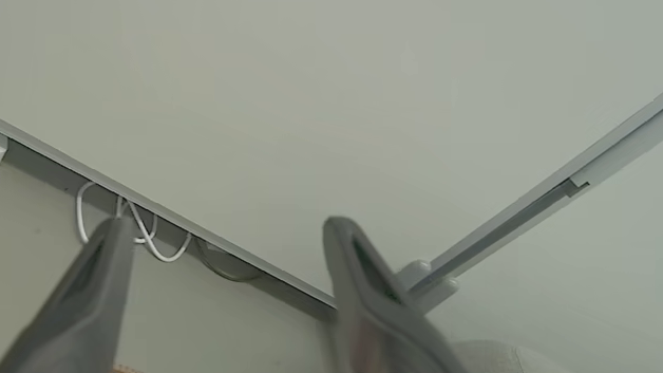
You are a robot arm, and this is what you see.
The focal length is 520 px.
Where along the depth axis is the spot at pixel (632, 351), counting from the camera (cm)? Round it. 115
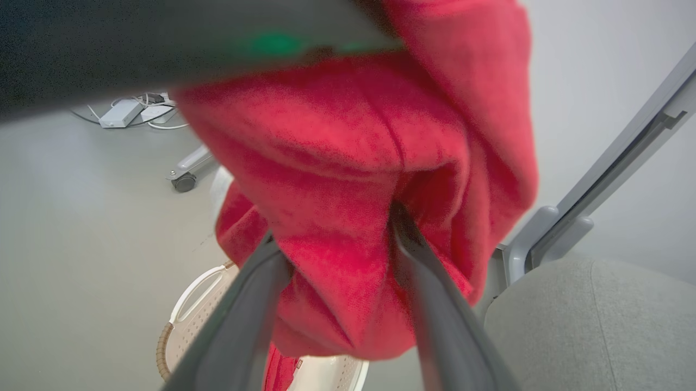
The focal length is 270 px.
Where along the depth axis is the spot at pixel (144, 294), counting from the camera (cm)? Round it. 56
